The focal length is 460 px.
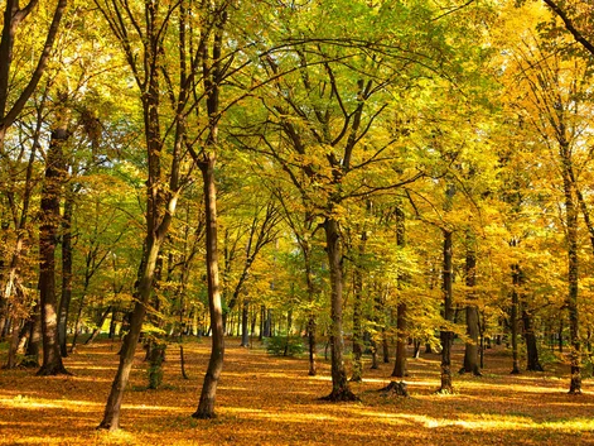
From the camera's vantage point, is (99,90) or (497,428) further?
(99,90)

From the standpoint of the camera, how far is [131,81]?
1671 cm

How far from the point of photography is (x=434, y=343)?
698 inches

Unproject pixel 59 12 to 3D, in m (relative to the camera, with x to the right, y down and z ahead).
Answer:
(-3.22, -2.86, 6.20)

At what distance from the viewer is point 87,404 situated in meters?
11.5

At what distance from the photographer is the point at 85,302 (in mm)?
30847

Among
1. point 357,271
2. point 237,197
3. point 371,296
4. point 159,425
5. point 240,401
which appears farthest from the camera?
point 237,197

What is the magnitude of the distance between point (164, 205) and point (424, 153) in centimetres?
765

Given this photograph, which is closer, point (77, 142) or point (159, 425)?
point (159, 425)

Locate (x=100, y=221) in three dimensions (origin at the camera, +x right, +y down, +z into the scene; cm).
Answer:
(-1063, -7, 2470)

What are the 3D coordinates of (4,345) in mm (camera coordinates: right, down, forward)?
(-18221, 7615, 28310)

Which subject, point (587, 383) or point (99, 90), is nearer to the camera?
point (99, 90)

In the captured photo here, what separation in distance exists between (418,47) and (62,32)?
28.1ft

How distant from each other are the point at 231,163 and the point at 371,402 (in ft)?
27.0

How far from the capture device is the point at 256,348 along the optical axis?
42.4 m

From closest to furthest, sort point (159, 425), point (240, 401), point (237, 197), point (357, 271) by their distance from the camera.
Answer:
point (159, 425)
point (240, 401)
point (357, 271)
point (237, 197)

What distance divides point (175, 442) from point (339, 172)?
28.9 feet

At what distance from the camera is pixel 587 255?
766 inches

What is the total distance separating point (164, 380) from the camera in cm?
1792

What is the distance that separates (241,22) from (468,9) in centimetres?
494

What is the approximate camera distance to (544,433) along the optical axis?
33.3 feet

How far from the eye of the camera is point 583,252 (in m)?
20.1

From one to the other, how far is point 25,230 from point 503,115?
15.0 metres
